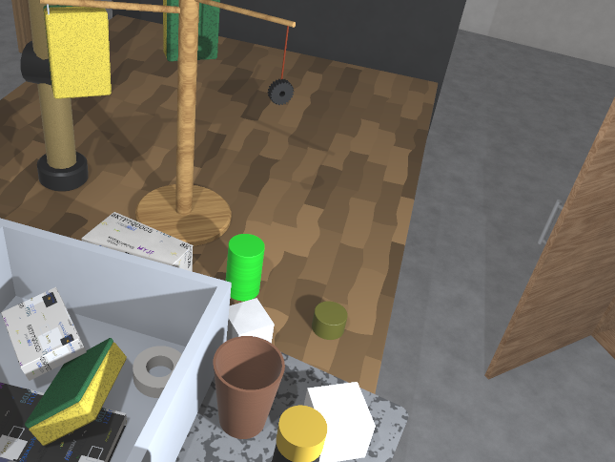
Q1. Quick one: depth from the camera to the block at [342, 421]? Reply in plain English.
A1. Roughly 0.709 m from the viewpoint.

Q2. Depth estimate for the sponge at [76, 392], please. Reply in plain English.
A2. 0.647 m, roughly.

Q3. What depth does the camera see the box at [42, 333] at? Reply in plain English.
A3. Depth: 0.728 m.

